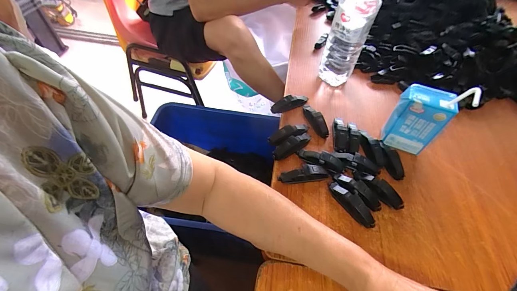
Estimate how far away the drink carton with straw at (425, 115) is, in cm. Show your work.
Endpoints: (400, 150), (478, 87)
Actual size ~ 15.6 cm
Apparent size = sqrt((478 - 400)**2 + (150 - 87)**2) = 100 px
Focal length ~ 260 px
Distance = focal length * actual size / apparent size = 260 * 15.6 / 100 = 40.6 cm
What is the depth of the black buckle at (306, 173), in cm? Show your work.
Endpoints: (277, 179), (327, 172)
Actual size ~ 7.6 cm
Apparent size = sqrt((327 - 277)**2 + (179 - 172)**2) = 50 px
Distance = focal length * actual size / apparent size = 260 * 7.6 / 50 = 39.5 cm
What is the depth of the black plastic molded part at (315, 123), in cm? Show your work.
Endpoints: (305, 104), (327, 136)
Actual size ~ 6.9 cm
Apparent size = sqrt((327 - 305)**2 + (136 - 104)**2) = 39 px
Distance = focal length * actual size / apparent size = 260 * 6.9 / 39 = 46.0 cm
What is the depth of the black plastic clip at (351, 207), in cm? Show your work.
Endpoints: (332, 181), (373, 226)
Actual size ~ 8.7 cm
Apparent size = sqrt((373 - 332)**2 + (226 - 181)**2) = 61 px
Distance = focal length * actual size / apparent size = 260 * 8.7 / 61 = 37.1 cm
